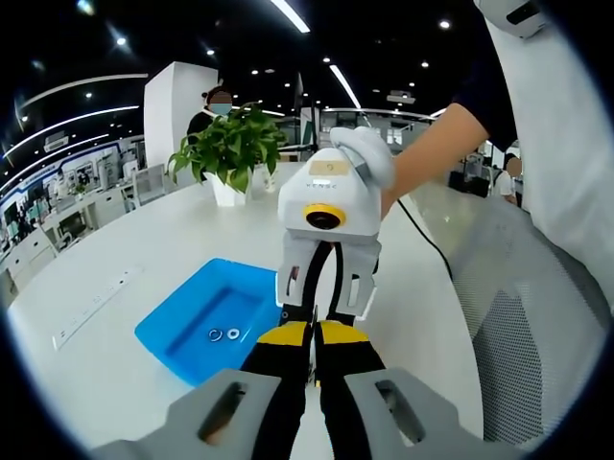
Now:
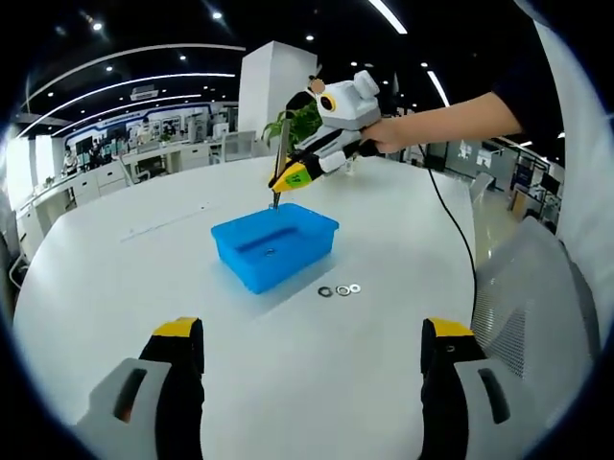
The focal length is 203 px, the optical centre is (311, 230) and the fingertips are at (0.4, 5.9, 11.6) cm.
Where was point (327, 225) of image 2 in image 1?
[266, 277]
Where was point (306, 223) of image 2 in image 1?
[241, 279]
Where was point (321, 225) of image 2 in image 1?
[260, 278]
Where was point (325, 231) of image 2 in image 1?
[268, 287]
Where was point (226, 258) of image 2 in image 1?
[164, 362]
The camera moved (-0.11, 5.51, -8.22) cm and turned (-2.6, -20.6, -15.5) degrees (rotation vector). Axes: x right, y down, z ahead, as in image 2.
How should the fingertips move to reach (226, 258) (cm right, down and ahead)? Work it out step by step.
In image 1: (164, 362)
Lens distortion: too large to triangulate
Estimated depth ≈ 26.4 cm
Right of the camera ≈ -11.7 cm
Down from the camera ≈ 3.8 cm
From the fingertips = (right, down, depth) - fingertips = (-11.7, 3.8, 26.4) - (0.4, 5.9, 11.6) = (-12.1, -2.1, 14.8) cm
Would closing now pinch that exact spot? no
